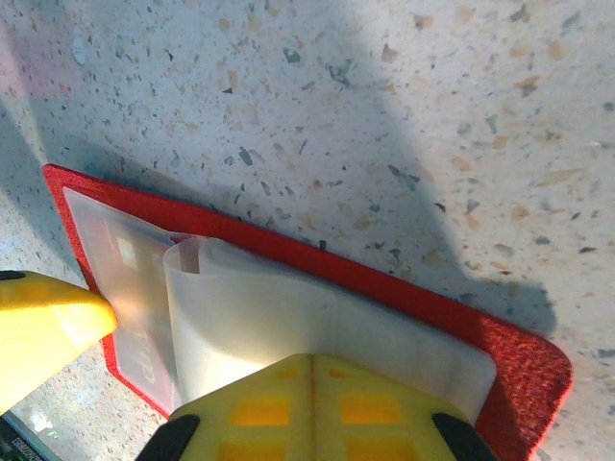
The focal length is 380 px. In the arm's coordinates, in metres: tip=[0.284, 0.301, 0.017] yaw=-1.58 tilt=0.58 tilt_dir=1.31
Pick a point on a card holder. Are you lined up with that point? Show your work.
Card holder: at (523, 370)
Spot straight below the gripper: (330, 356)
Error right in the picture ≈ 0.044 m
Error up in the picture ≈ 0.015 m (measured in the arm's xy plane; from this camera angle, the point appears below the landing spot)
Picture right, in the arm's axes = (cos(yaw), sin(yaw)) = (cos(-1.58), sin(-1.58)) = (-0.009, -1.000)
Picture up, in the arm's axes = (-sin(yaw), cos(yaw)) = (1.000, -0.009)
Move = error right * picture right + error up * picture up = 0.044 * (-0.009, -1.000) + 0.015 * (1.000, -0.009) = (0.015, -0.044) m
New position = tip + move = (0.284, 0.301) + (0.015, -0.044) = (0.299, 0.257) m
Distance to move = sqrt(0.015^2 + (-0.044)^2) = 0.046 m
Lined up (within 0.02 m)? 0.046 >= 0.02, so no
